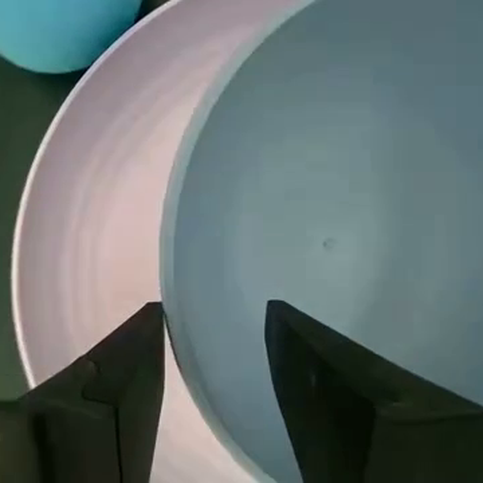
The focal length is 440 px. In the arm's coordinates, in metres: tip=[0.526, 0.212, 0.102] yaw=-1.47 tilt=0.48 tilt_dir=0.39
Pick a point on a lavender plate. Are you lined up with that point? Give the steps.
Lavender plate: at (89, 242)
Spot straight below the gripper: (224, 318)
Offset right in the image ≈ -0.054 m
Offset up in the image ≈ 0.028 m
Image right, in the arm's axes = (cos(yaw), sin(yaw)) = (cos(-1.47), sin(-1.47)) = (0.101, -0.995)
Image up, in the arm's axes = (-sin(yaw), cos(yaw)) = (0.995, 0.101)
Move = offset right × image right + offset up × image up = -0.054 × (0.101, -0.995) + 0.028 × (0.995, 0.101) = (0.022, 0.057) m
New position = tip + move = (0.526, 0.212) + (0.022, 0.057) = (0.548, 0.269) m
Distance to move = √(0.022² + 0.057²) = 0.061 m
Lined up (within 0.02 m)? 0.061 ≥ 0.02, so no
